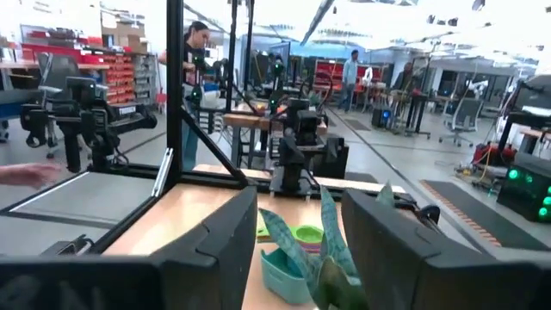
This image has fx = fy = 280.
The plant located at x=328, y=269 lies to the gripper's right.
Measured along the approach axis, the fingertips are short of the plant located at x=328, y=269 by 0.093 metres.
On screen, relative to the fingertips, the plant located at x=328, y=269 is lower.
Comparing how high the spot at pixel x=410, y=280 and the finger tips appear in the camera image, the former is lower.
